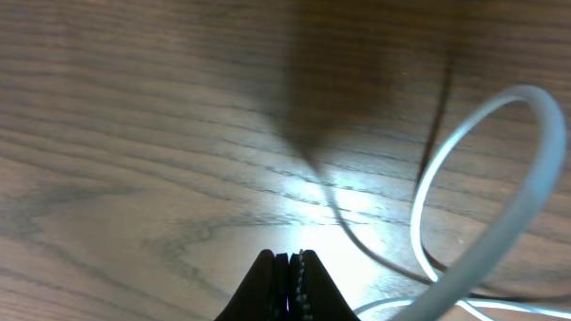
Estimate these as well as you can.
(1) Give the depth of pixel (64, 46) relative to the camera. [m] Roughly is fine.
Solution: 0.13
(2) Give the depth of pixel (214, 150) relative to the camera. [m] Roughly is fine.
Solution: 0.13
(3) Give the depth of pixel (88, 77) relative to the camera. [m] Roughly is fine.
Solution: 0.13
(4) Give the depth of pixel (387, 200) relative to the camera. [m] Roughly is fine.
Solution: 0.12
(5) Give the depth of pixel (401, 68) relative to the camera. [m] Roughly is fine.
Solution: 0.11
(6) Give the depth of pixel (145, 191) relative to the camera. [m] Roughly is fine.
Solution: 0.14
(7) From this vantage point, how far off is pixel (107, 54), in m? Roughly is fine.
Solution: 0.12
(8) Estimate the real-world distance between pixel (401, 68) and pixel (64, 46). [m] Roughly is fine.
Solution: 0.13
